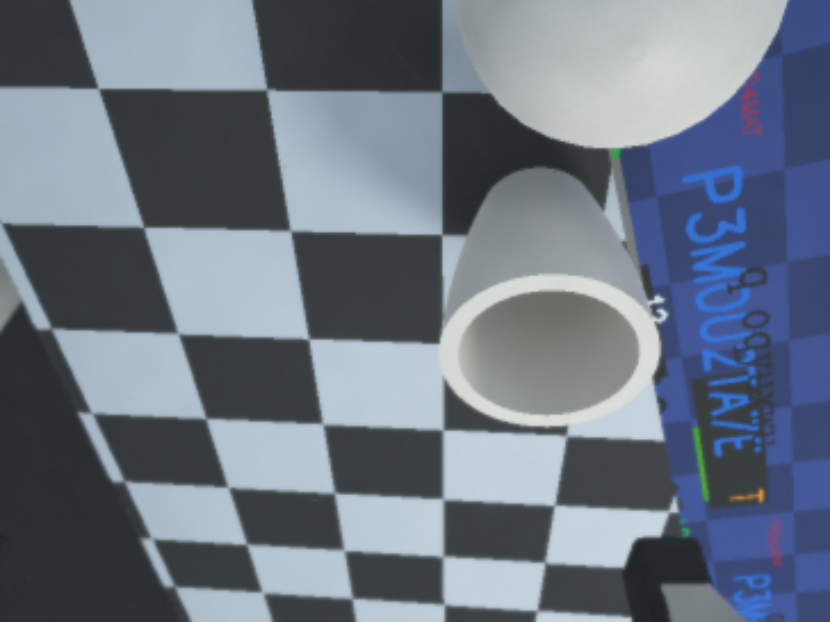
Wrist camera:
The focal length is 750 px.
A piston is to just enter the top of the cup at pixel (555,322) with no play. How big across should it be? 4.5 centimeters
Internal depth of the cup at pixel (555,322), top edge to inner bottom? 6.0 centimeters
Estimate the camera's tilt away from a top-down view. 43°
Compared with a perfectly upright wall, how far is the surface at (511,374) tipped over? 5°
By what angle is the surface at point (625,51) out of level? 6°
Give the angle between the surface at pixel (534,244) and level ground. 85°
